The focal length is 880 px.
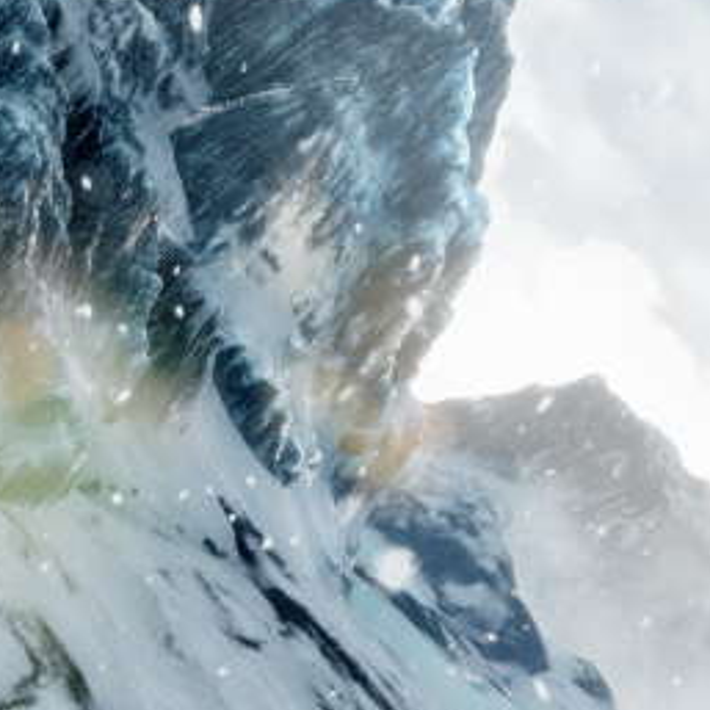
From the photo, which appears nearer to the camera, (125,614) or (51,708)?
(51,708)

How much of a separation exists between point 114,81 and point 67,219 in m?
10.0

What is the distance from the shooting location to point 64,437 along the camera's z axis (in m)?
10.3

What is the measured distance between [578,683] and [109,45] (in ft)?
156

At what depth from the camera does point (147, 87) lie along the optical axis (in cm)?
2220

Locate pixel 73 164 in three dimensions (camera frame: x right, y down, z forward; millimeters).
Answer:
(-4046, -2686, 12265)

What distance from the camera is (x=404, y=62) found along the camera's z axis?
27.7m

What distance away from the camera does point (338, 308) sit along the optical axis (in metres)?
26.6

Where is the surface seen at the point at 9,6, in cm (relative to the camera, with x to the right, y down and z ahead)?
(-438, -435, 1086)

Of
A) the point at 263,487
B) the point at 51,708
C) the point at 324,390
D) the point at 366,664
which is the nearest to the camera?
the point at 51,708

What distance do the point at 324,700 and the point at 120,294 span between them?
6.91m

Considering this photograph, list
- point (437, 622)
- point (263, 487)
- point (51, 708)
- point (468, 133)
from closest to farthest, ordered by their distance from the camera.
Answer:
point (51, 708), point (263, 487), point (437, 622), point (468, 133)

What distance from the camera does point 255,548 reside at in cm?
1677

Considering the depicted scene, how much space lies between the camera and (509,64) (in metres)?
44.7

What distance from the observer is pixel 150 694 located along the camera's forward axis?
865 cm

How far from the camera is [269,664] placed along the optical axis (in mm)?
12499

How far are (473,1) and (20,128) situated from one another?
3629 cm

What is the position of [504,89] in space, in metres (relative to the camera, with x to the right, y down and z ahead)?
(7.14, -13.26, 46.70)

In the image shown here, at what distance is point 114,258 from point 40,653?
7.34 m

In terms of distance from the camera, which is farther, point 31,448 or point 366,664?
point 366,664

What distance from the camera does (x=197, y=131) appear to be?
75.1 ft

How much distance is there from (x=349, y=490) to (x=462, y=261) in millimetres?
9351

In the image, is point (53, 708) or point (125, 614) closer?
point (53, 708)
